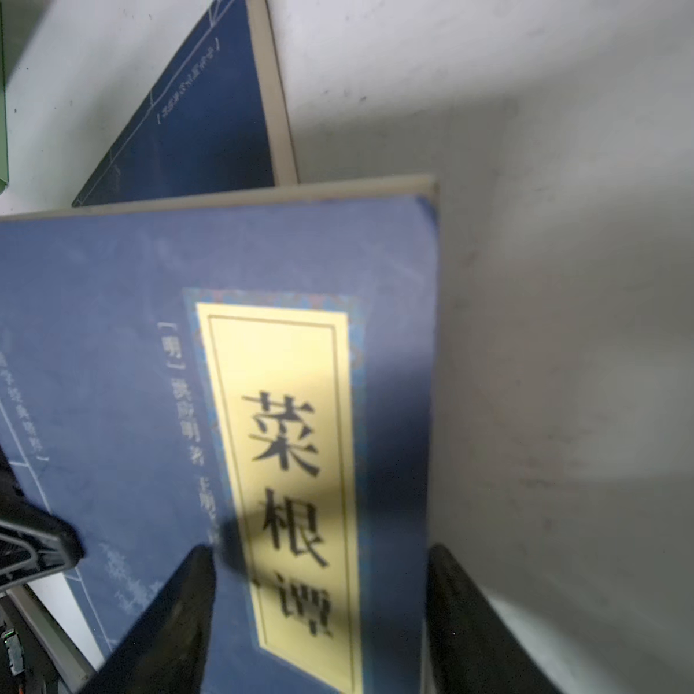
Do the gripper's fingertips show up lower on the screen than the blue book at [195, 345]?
Yes.
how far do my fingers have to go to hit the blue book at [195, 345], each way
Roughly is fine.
2 centimetres left, 5 centimetres up and 1 centimetre forward to get there.
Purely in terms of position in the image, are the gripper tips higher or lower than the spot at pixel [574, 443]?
The gripper tips are lower in the image.
